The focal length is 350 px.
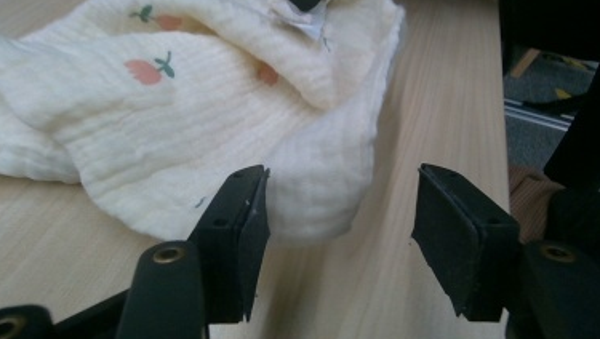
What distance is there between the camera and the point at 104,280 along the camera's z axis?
5.26 inches

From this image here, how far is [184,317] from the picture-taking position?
5.3 centimetres

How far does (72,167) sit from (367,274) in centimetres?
13.8

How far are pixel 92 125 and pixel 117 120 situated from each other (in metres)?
0.01

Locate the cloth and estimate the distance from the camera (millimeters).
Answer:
[210, 114], 179 millimeters

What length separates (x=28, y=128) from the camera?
0.17 metres

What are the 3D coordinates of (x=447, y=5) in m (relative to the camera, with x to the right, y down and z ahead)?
(0.119, -0.132, 0.276)

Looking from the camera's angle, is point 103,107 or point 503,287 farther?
point 103,107

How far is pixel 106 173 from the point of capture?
0.15 m

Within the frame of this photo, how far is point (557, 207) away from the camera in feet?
0.81

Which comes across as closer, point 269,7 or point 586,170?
point 269,7

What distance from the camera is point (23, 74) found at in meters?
0.16

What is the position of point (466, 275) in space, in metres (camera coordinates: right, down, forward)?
(0.036, 0.023, 0.074)

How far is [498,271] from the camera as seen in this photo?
70 mm

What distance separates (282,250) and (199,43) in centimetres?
12.5

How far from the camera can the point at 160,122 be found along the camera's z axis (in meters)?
0.17

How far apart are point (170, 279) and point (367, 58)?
171 mm

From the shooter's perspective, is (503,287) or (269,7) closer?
(503,287)
